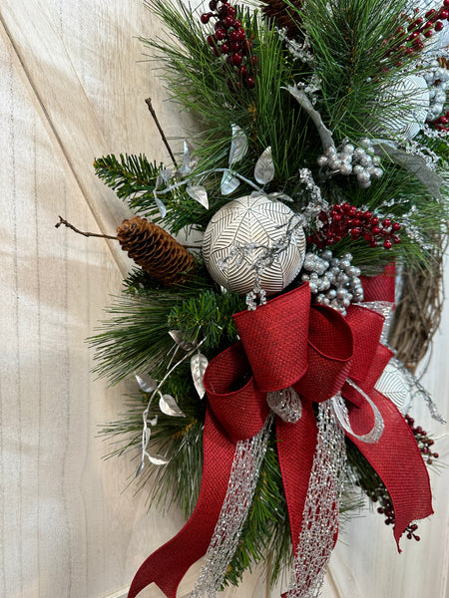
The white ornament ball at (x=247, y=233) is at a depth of 75.3 cm.
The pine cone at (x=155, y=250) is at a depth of 75.2 cm.
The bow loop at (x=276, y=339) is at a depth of 73.8 cm.
